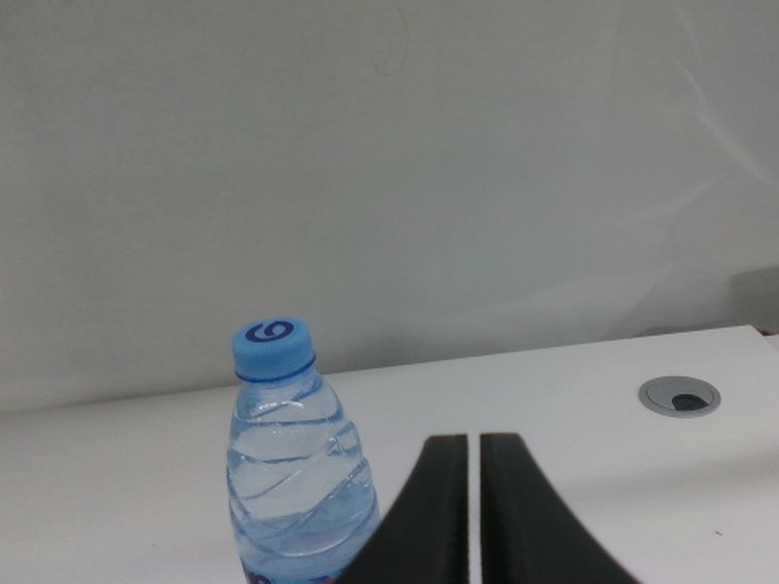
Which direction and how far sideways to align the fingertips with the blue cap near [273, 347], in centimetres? It's 7.3cm to the left.
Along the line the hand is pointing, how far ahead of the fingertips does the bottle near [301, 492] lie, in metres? 0.142m ahead.
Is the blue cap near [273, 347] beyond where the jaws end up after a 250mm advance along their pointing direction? no
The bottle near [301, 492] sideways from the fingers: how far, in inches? Roughly 2.5in to the left.
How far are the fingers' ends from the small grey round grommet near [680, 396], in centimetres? 44.8cm in a straight line.
